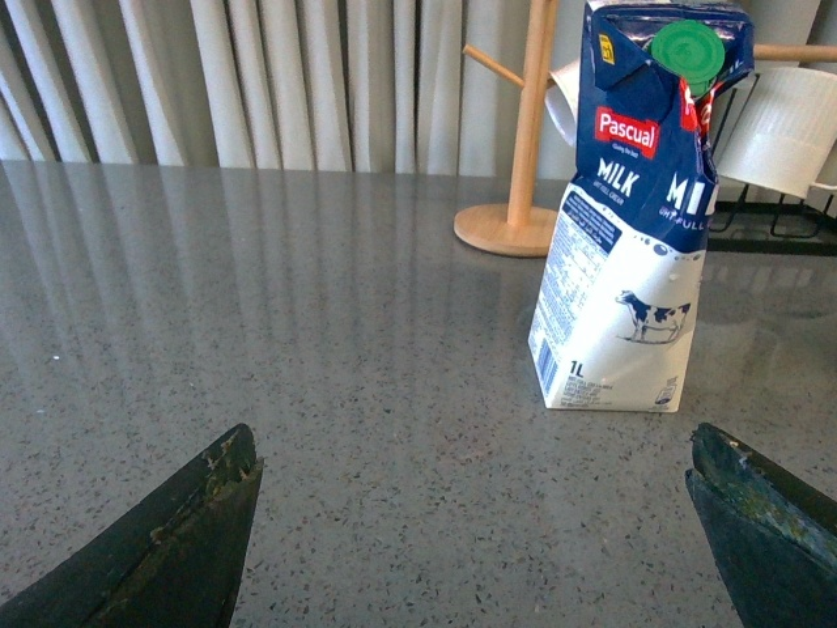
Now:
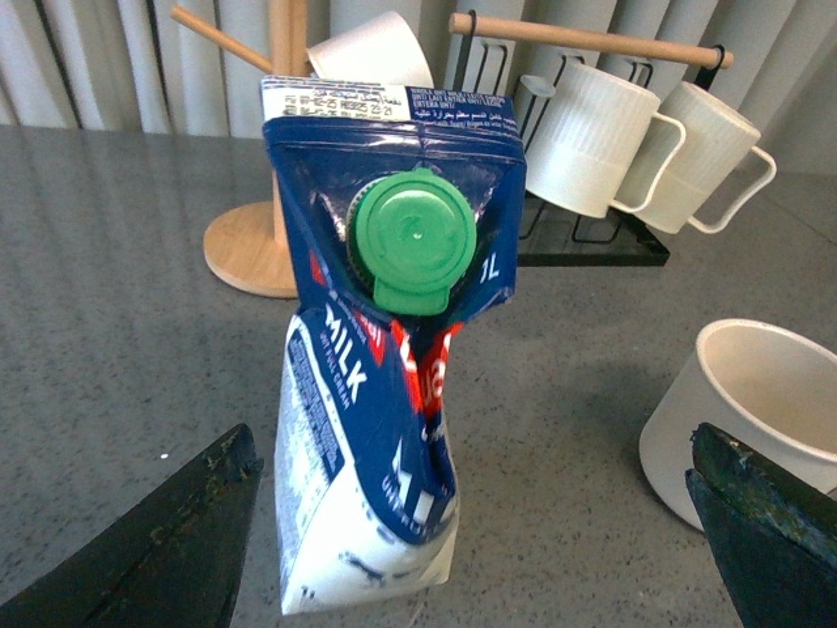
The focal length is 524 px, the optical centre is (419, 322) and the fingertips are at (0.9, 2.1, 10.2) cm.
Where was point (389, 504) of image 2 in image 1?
[666, 220]
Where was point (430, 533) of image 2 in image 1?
[697, 227]
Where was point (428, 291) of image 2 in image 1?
[694, 82]
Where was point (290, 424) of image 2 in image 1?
[566, 250]
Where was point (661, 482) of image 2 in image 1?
out of view
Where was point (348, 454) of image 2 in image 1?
[625, 226]
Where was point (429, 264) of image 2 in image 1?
[695, 67]
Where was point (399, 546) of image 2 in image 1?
[670, 255]
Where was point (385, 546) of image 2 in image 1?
[659, 260]
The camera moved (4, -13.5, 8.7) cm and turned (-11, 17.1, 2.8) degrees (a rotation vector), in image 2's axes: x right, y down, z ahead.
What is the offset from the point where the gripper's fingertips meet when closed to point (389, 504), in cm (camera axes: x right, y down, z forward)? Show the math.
Same point in image 1: (666, 220)
Lens distortion: small
With the camera's turn undone = (666, 220) rotated by (11, -17.1, -2.8) degrees = (495, 116)
Disparity in y = 116 - 504 = -388 px
Pixels from centre = 116 - 322 = -206 px
Depth = (focal length * move down - pixels from centre * move ahead) / disparity = (524 * (-13.5) - (-206) * 8.7) / (-388) = (-7074 - (-1792.2)) / (-388) = -5281.8 / (-388) = 13.6 cm
Right of the camera = (x - centre x) * depth / focal length = (389 - 419) * 13.6 / 524 = -0.8 cm
Down from the camera = (y - centre y) * depth / focal length = (504 - 322) * 13.6 / 524 = 4.7 cm
From the fingertips = (right, down, depth) - fingertips = (-0.8, 4.7, 13.6) - (0.9, 2.1, 10.2) = (-1.7, 2.6, 3.4) cm
Between the fingers? no
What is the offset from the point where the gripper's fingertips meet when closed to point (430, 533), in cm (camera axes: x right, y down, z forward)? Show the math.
Same point in image 1: (697, 227)
Lens distortion: small
With the camera's turn undone = (697, 227) rotated by (11, -17.1, -2.8) degrees = (521, 124)
Disparity in y = 124 - 533 = -409 px
Pixels from centre = 124 - 322 = -198 px
Depth = (focal length * move down - pixels from centre * move ahead) / disparity = (524 * (-13.5) - (-198) * 8.7) / (-409) = (-7074 - (-1722.6)) / (-409) = -5351.4 / (-409) = 13.1 cm
Right of the camera = (x - centre x) * depth / focal length = (430 - 419) * 13.1 / 524 = 0.3 cm
Down from the camera = (y - centre y) * depth / focal length = (533 - 322) * 13.1 / 524 = 5.3 cm
From the fingertips = (right, down, depth) - fingertips = (0.3, 5.3, 13.1) - (0.9, 2.1, 10.2) = (-0.6, 3.2, 2.9) cm
Between the fingers? no
